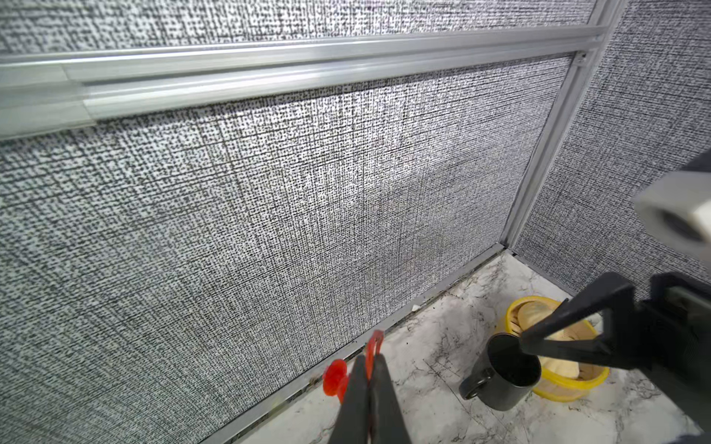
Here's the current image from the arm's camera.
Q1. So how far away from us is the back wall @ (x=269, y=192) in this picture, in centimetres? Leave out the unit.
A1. 28.0

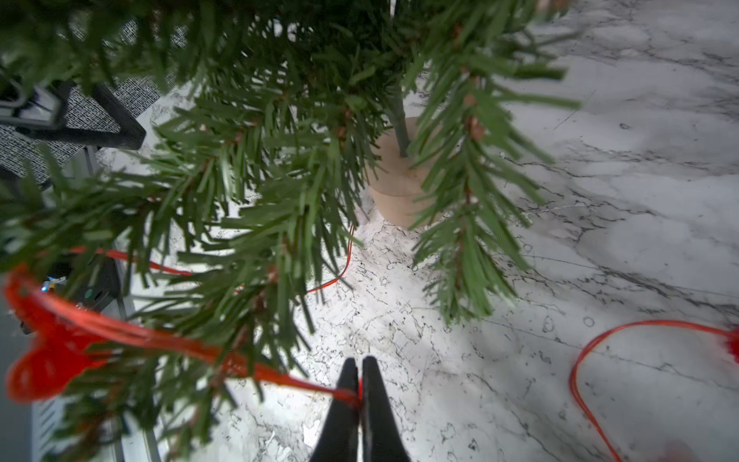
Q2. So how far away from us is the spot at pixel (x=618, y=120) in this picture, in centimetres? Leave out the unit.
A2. 22.7

